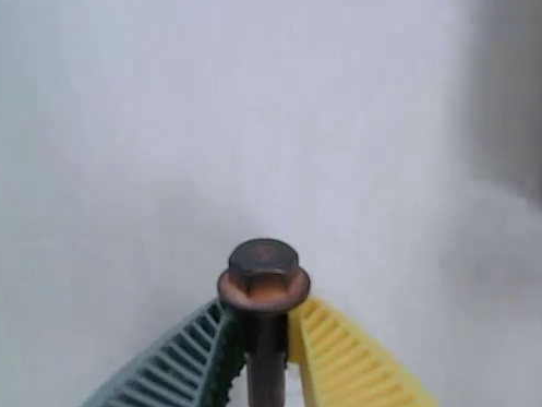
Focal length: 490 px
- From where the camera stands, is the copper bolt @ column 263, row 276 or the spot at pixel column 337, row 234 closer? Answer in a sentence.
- Looking at the copper bolt @ column 263, row 276 and the spot at pixel column 337, row 234, what sits nearer the lens is the copper bolt @ column 263, row 276.
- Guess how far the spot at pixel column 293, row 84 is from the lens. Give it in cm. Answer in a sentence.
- Relative to the camera, the spot at pixel column 293, row 84 sits at a depth of 17.1 cm.
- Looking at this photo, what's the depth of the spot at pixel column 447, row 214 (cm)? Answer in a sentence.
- The camera sees the spot at pixel column 447, row 214 at a depth of 16.1 cm.
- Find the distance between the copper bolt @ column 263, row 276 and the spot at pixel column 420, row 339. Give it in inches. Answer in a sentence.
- The real-world distance between the copper bolt @ column 263, row 276 and the spot at pixel column 420, row 339 is approximately 2.8 in.
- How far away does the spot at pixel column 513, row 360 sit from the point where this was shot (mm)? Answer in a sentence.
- The distance from the camera to the spot at pixel column 513, row 360 is 154 mm.
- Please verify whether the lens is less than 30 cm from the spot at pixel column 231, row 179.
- yes
